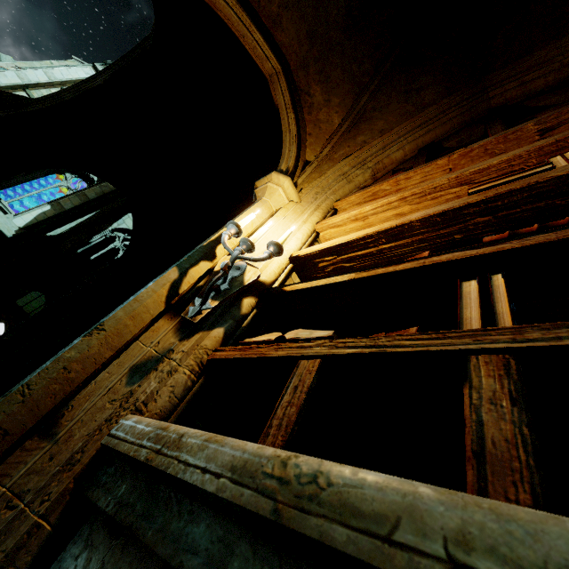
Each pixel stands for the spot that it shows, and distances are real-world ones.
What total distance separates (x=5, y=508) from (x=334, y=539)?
49.8 inches

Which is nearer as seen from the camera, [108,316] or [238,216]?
[108,316]

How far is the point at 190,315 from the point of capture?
5.38 feet

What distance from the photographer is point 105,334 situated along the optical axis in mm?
1499

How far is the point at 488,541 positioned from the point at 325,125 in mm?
4330

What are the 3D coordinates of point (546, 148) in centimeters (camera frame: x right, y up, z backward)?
(157, 81, -170)

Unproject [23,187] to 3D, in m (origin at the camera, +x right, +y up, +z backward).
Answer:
(-15.98, 5.96, -17.42)

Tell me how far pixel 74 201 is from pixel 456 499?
1739 centimetres

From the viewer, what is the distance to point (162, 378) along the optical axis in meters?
1.44

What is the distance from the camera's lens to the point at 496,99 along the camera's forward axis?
3238 mm

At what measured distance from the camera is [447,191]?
2.07m

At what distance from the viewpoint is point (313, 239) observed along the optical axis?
8.74 feet

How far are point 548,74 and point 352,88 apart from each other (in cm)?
215

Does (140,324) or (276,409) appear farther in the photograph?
(140,324)

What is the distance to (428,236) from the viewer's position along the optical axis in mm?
1759

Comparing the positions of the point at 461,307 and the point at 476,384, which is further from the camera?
the point at 461,307

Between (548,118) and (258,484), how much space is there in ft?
9.54

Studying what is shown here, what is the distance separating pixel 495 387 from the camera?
28.1 inches

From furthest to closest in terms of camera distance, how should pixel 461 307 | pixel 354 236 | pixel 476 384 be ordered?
pixel 354 236 > pixel 461 307 > pixel 476 384

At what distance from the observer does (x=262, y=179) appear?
296 cm

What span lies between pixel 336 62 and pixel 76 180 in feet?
74.2

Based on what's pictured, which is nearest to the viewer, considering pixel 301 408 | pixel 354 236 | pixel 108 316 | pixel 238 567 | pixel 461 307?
pixel 238 567

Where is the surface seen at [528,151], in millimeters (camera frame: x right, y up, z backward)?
(1495, 814, -1743)
